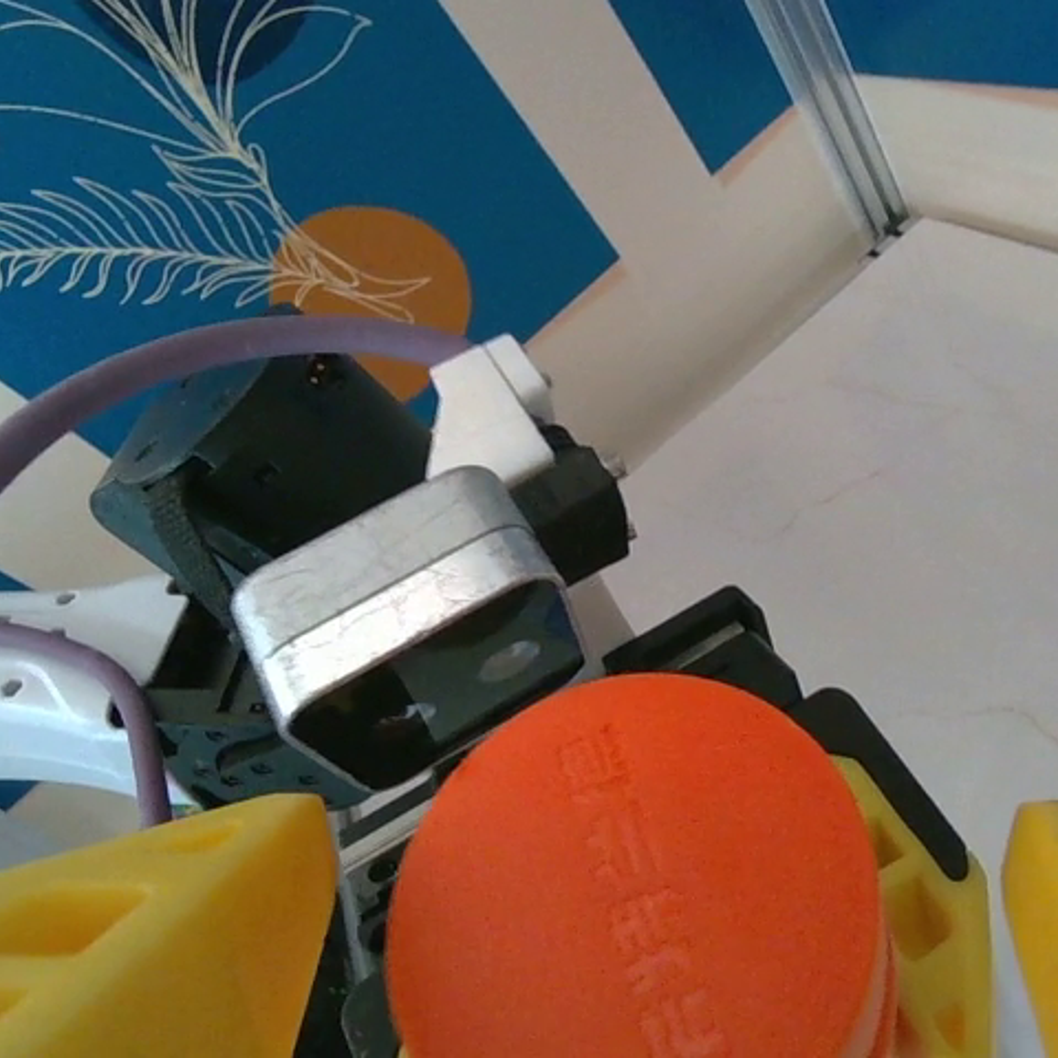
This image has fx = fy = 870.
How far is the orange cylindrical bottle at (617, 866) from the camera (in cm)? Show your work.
Physical span ≈ 4.7 cm
Endpoints: (404, 866), (873, 866)
Span in pixels = 873 − 404 = 469 px
Distance = focal length × physical span / span in pixels = 870 × 4.7 / 469 = 8.7 cm
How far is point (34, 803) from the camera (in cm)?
74.0
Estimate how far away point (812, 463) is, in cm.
66.3
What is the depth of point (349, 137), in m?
0.63
